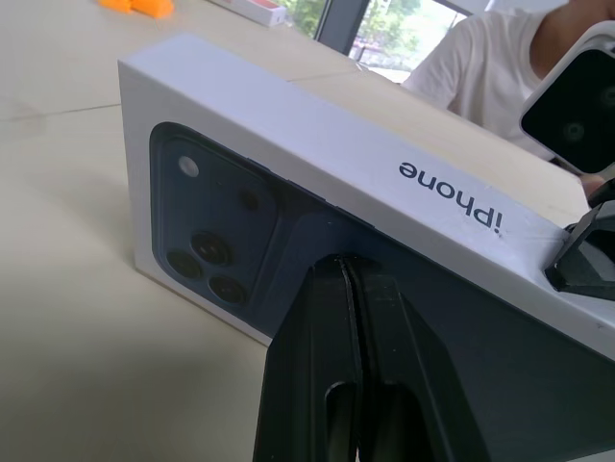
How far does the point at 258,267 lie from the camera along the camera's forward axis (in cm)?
11.5

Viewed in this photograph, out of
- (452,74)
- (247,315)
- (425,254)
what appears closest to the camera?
(425,254)

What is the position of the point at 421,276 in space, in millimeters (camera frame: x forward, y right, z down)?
(96, 29, 11)

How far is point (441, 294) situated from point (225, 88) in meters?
0.077

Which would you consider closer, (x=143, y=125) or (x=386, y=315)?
(x=386, y=315)

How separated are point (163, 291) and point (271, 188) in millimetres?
78

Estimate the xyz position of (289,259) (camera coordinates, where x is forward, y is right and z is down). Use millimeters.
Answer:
(109, -5, 8)

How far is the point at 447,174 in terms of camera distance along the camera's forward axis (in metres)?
0.106

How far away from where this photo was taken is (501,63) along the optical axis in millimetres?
791

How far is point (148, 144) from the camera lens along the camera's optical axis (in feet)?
0.341

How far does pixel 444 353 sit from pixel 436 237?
0.107 feet

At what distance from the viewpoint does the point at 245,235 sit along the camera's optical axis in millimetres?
110

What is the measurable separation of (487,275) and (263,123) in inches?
2.57

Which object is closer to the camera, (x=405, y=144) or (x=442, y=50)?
(x=405, y=144)

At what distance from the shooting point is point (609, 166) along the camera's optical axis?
0.155 m

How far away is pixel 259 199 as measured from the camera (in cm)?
10.0

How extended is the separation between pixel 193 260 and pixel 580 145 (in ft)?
0.538

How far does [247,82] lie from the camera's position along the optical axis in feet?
0.339

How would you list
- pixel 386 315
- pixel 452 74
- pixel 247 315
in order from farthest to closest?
pixel 452 74 > pixel 247 315 > pixel 386 315

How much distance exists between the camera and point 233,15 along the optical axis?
577 mm

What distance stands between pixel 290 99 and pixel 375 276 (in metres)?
0.055

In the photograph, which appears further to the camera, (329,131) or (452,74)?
(452,74)

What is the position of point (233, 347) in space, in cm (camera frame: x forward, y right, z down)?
(14.1, -2.8, 4.3)
